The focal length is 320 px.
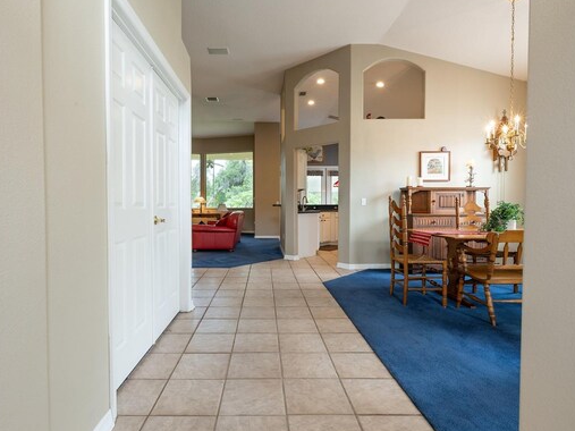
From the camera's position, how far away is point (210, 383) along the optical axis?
192 cm

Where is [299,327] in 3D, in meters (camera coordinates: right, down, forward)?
(0.10, 1.01, 2.90)

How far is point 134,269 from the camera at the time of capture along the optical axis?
79.2 inches

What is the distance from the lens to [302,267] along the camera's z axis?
582 cm

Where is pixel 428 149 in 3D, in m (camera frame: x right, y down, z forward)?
(2.41, -1.15, 5.70)

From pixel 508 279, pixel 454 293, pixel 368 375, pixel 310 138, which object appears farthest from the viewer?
pixel 310 138

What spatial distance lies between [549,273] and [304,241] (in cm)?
594

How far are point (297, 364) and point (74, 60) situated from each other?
2132 mm

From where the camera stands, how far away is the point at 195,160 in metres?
11.9

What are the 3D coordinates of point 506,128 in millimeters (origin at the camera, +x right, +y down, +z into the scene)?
(2993, -1198, 4621)

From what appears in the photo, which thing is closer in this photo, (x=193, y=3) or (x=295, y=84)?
(x=193, y=3)

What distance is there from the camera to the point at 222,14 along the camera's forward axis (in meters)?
4.18

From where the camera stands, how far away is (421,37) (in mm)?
5065

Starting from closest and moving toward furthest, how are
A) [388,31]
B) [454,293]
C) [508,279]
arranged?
[508,279] → [454,293] → [388,31]

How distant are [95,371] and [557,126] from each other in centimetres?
191

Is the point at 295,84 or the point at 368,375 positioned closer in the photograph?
the point at 368,375

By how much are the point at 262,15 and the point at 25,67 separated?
4042 millimetres

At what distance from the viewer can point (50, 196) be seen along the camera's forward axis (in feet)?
3.54

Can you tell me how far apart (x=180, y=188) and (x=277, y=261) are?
357 cm

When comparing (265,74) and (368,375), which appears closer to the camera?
(368,375)

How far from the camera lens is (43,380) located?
1017mm

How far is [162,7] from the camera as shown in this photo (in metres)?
2.38

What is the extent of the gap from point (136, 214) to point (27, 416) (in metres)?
1.27
